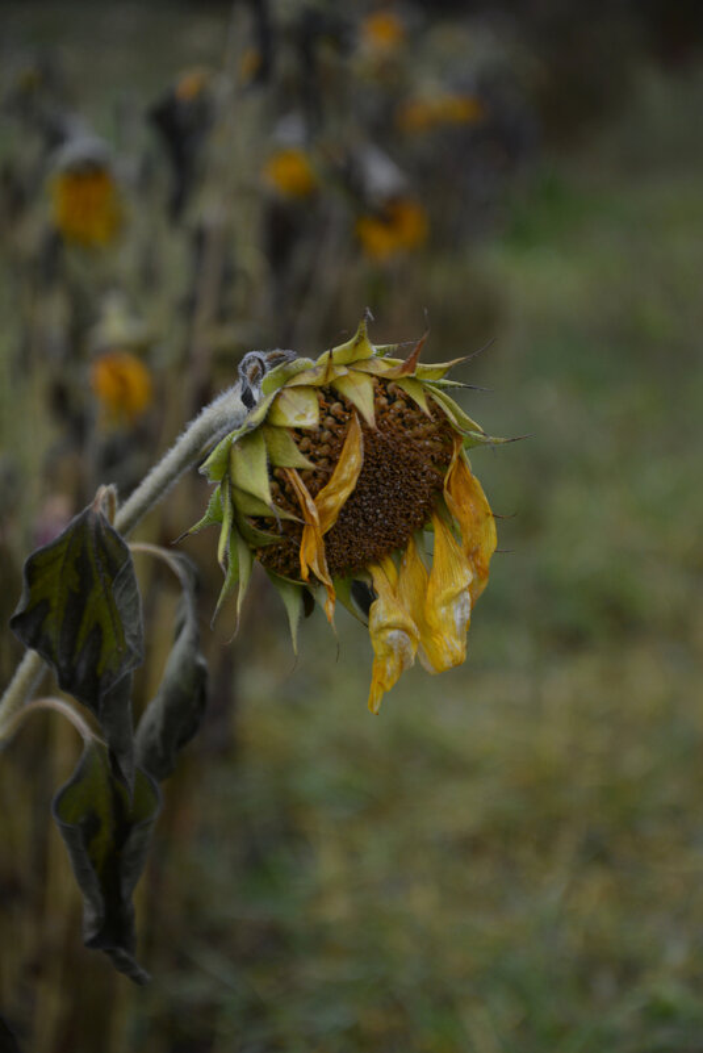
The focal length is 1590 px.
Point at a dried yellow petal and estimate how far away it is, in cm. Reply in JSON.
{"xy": [446, 604], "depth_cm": 60.5}
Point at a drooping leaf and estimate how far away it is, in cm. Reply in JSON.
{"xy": [87, 621], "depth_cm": 58.7}
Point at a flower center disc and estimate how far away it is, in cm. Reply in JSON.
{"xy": [376, 488], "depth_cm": 60.1}
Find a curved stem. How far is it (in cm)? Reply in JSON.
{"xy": [181, 456], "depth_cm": 58.6}
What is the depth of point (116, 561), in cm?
58.6
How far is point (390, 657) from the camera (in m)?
0.59
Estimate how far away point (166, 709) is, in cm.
65.4
